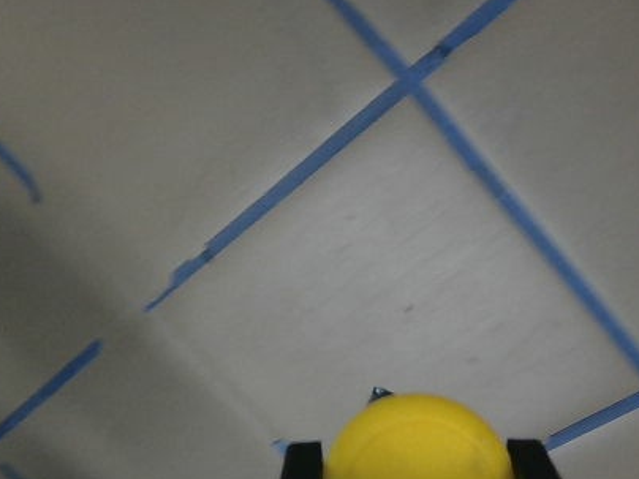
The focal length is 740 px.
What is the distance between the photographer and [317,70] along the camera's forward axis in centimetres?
41.3

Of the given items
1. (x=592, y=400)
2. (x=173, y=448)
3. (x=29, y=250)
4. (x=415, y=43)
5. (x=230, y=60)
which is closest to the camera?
(x=415, y=43)

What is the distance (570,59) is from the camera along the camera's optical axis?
371mm

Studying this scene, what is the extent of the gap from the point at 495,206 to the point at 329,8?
0.144 metres

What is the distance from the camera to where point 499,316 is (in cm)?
44.8

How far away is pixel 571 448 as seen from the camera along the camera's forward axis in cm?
47.5

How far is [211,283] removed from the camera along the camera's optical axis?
50.1 centimetres

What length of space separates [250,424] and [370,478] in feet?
1.378

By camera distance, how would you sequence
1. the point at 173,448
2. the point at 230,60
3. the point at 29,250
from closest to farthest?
the point at 230,60, the point at 29,250, the point at 173,448

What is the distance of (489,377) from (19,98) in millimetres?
350

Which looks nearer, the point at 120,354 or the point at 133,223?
the point at 133,223

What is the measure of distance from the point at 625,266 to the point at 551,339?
65 mm

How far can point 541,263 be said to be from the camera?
0.424 m

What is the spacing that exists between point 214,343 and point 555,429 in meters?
0.237

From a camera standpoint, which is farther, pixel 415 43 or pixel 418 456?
pixel 415 43

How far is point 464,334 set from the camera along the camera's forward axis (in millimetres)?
461

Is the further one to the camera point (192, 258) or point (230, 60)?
point (192, 258)

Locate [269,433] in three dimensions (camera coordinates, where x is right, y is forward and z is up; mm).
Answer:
(-36, 545, -142)

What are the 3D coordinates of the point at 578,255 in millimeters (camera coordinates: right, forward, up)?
(148, 416, -9)

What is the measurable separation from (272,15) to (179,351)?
253mm

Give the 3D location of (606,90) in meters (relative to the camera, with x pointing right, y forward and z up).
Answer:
(0.149, 0.372, 0.077)

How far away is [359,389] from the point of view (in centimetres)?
50.4

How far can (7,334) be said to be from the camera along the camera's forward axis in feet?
1.896
